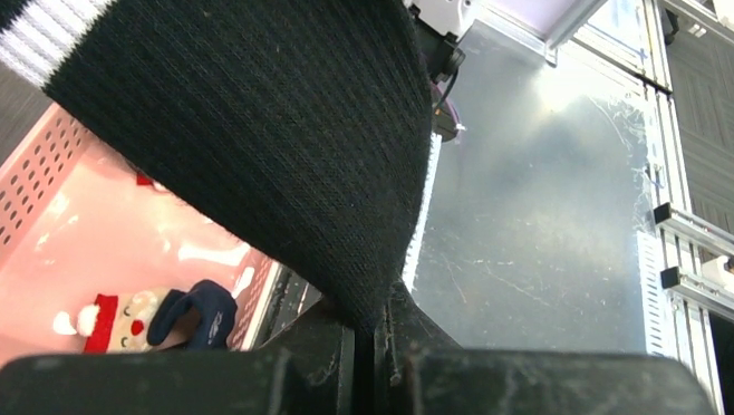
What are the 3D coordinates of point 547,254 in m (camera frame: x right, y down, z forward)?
(0.234, 0.061, 0.621)

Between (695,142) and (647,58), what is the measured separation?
2.100 meters

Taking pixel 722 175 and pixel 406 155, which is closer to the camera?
pixel 406 155

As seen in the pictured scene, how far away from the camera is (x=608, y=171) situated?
2.477 ft

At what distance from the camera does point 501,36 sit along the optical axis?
0.811 meters

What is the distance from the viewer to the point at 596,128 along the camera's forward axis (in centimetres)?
79.3

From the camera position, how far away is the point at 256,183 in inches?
3.21

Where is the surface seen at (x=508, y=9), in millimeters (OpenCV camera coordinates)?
(244, -343, 832)

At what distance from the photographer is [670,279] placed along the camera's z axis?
67.6cm

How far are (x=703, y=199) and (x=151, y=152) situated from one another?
2.932 m

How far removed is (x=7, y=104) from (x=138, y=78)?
1.601ft

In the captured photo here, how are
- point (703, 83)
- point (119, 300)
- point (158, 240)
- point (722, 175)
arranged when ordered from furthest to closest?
point (703, 83) > point (722, 175) > point (158, 240) > point (119, 300)

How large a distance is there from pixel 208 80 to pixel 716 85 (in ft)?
12.841

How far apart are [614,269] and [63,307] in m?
0.645

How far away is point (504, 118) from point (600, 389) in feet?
2.366

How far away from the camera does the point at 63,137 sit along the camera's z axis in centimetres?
40.2

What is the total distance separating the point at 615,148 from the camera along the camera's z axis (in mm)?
789

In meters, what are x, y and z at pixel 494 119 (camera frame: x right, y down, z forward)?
(0.187, -0.128, 0.703)

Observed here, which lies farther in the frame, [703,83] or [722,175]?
[703,83]

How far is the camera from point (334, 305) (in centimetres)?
10.2

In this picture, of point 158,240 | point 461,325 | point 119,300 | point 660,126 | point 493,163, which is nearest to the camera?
point 119,300

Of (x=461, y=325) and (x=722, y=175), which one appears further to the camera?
(x=722, y=175)

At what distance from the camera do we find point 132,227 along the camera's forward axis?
1.428ft
